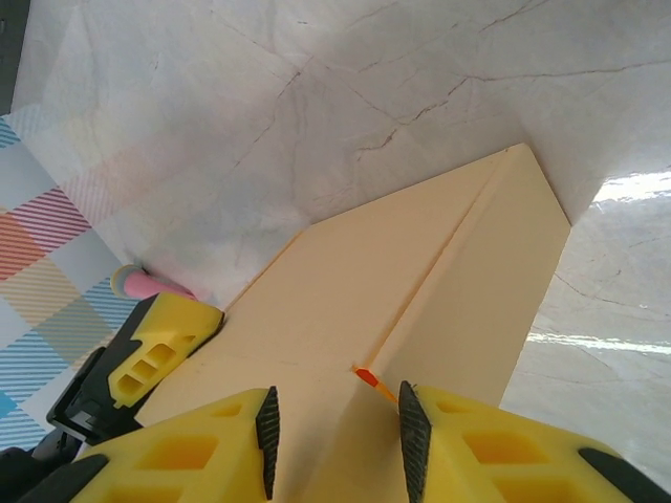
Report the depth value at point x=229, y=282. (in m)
It's 0.426m away.
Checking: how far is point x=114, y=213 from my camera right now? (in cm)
54.4cm, roughly.
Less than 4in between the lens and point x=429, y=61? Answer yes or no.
no
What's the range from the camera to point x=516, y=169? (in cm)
I'd estimate 13.6cm.
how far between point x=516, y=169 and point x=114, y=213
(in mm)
Somewhere around 537mm.
